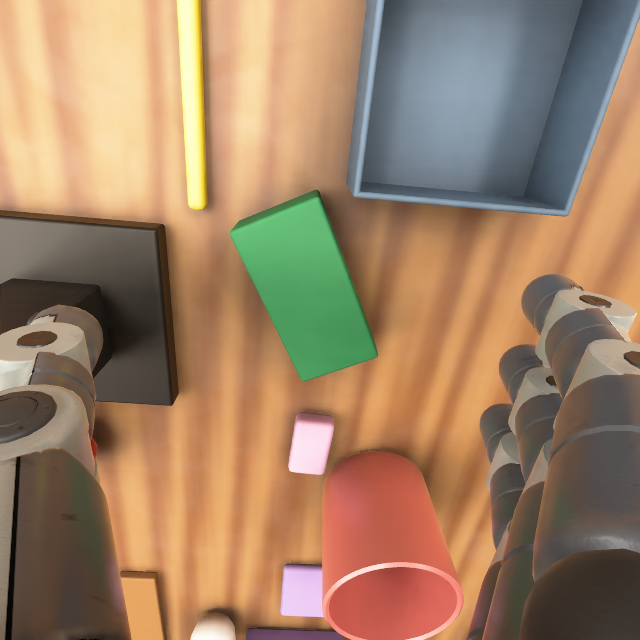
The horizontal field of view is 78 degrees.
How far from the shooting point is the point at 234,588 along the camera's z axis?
0.378 meters

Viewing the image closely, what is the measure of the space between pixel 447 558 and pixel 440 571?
17mm

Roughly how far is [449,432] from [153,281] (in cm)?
23.2

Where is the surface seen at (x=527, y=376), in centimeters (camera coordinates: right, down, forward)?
(7.2, 2.0, 13.6)

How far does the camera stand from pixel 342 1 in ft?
0.596

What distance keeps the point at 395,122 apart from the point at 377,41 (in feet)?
0.167

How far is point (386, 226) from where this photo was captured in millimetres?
227

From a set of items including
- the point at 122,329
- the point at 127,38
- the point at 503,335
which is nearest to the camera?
the point at 127,38

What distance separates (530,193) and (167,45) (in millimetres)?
196

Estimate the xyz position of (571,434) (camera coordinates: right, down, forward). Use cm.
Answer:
(4.5, 2.0, 6.9)

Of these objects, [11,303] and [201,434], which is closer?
[11,303]

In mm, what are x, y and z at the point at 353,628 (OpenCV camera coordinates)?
(22, 201, 256)

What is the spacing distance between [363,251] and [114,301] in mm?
149

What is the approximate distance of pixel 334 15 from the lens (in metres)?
0.184

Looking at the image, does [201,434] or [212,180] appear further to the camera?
[201,434]

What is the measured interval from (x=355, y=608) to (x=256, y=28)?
0.349 meters

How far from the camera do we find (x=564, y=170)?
0.594ft

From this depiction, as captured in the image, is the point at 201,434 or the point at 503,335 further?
the point at 201,434

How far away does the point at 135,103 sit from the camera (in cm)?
19.8

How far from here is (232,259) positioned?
23.5cm

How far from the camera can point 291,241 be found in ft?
0.663

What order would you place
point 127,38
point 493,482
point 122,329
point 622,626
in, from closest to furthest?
point 622,626
point 493,482
point 127,38
point 122,329

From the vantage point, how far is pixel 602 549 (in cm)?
4.7
